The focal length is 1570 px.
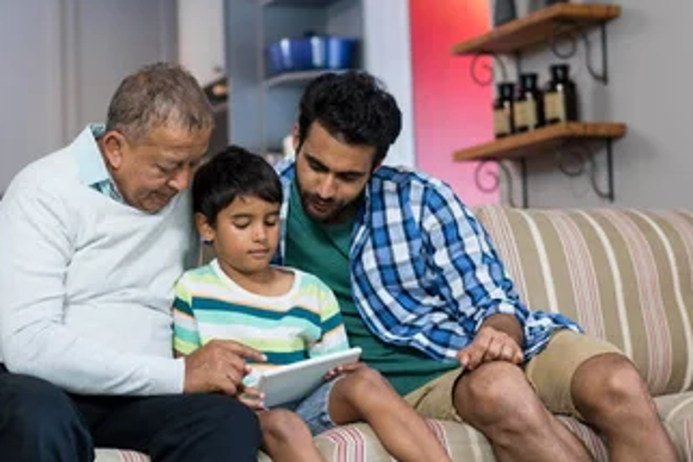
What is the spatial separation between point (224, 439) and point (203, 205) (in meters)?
0.50

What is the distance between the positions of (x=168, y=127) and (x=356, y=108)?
352mm

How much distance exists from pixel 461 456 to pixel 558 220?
95cm

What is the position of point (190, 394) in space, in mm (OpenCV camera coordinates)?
(-239, 251, 2430)

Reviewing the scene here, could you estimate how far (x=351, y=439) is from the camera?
2539 millimetres

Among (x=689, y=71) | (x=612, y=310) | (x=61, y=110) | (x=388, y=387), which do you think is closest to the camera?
(x=388, y=387)

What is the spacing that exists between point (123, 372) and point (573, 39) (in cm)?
327

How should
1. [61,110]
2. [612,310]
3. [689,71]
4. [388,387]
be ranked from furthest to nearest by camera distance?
[61,110], [689,71], [612,310], [388,387]

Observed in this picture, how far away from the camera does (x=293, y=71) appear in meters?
7.13

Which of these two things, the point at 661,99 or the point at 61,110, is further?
the point at 61,110

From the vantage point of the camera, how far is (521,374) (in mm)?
2598

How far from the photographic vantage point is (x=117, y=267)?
2561mm

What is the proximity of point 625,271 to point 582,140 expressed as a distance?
1.98m

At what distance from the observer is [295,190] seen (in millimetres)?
2863

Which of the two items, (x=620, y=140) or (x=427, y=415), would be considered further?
(x=620, y=140)

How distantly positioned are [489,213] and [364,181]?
692mm

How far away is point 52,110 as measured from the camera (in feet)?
27.2

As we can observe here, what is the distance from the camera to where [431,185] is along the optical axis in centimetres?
292

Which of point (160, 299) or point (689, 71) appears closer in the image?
point (160, 299)

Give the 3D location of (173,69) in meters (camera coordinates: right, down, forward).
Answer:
(-0.28, -0.26, 2.56)

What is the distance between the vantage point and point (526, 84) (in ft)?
17.6

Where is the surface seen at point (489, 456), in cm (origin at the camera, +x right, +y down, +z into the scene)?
(24, 38, 263)

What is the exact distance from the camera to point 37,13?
833 centimetres
